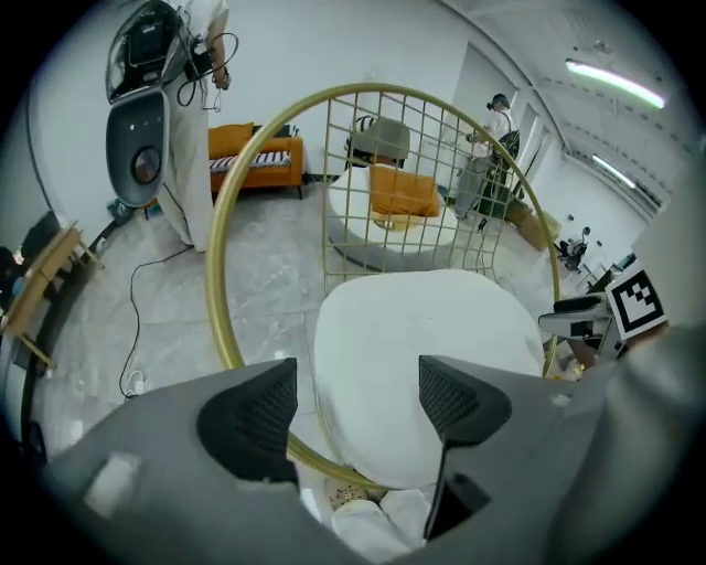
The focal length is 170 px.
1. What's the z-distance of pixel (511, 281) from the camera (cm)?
126.0 cm
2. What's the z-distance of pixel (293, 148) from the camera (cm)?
110.1 cm
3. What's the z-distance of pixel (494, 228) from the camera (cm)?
213.6 cm
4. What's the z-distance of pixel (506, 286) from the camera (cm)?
119.3 cm
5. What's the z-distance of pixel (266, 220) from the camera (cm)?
116.6 cm
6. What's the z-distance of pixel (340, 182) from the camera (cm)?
99.5 cm
